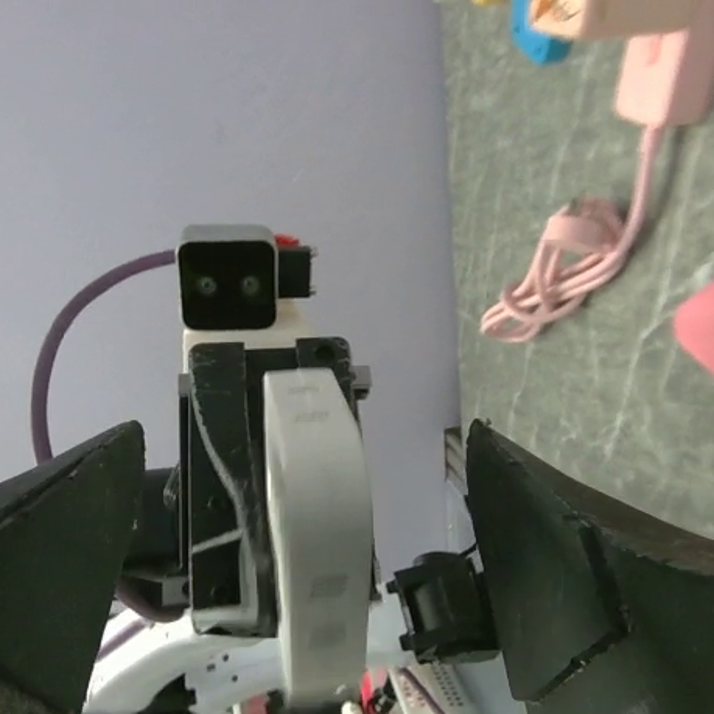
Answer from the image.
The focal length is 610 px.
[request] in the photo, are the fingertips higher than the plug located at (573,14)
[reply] no
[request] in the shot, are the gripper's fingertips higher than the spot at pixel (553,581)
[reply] yes
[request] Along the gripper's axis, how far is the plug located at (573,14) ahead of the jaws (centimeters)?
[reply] 22.0 cm
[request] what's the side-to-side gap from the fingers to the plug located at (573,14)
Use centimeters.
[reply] right: 11.8 cm
